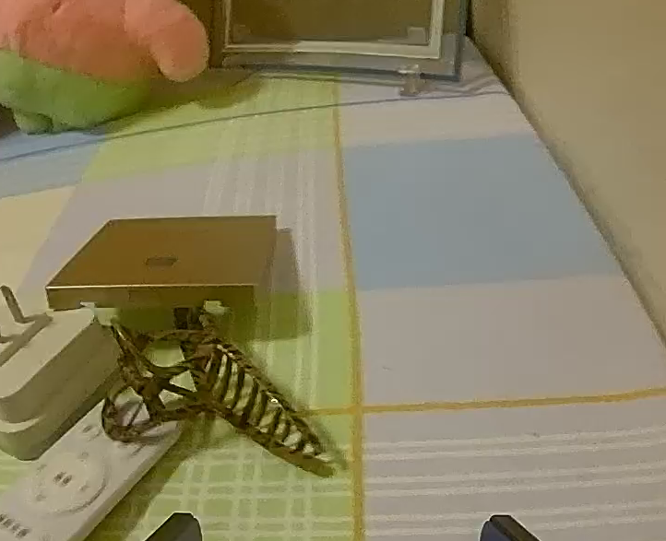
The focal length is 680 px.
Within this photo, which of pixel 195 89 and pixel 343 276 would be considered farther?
pixel 195 89

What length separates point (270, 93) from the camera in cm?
50.4

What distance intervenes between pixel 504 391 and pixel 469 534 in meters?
0.06

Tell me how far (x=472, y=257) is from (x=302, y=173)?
128 mm

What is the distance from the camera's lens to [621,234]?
0.29 m

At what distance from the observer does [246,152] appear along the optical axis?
42.2 centimetres

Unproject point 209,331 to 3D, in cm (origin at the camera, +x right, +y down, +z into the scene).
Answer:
(-4.6, 2.2, 25.2)

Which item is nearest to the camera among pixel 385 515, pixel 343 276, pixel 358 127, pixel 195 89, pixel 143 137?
pixel 385 515

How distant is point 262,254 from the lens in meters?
0.28

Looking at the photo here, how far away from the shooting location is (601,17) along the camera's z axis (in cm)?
28.0

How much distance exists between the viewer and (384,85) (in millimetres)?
489

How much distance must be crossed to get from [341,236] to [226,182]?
0.319ft

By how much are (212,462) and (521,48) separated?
339 millimetres

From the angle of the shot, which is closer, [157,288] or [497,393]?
[497,393]

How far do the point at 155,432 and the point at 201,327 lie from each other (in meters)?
0.05

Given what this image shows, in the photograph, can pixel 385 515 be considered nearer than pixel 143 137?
Yes

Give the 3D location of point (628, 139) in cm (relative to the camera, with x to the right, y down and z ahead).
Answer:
(12.5, -5.9, 27.2)

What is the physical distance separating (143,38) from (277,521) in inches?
14.96

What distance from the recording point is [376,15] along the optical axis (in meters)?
0.47

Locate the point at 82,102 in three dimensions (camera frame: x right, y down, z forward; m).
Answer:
(-0.184, -0.129, 0.480)

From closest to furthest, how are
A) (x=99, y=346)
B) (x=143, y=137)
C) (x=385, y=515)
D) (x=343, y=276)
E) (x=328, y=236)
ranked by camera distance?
(x=385, y=515)
(x=99, y=346)
(x=343, y=276)
(x=328, y=236)
(x=143, y=137)

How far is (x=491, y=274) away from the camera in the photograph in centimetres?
28.8

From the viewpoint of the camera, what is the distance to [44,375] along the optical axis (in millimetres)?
232
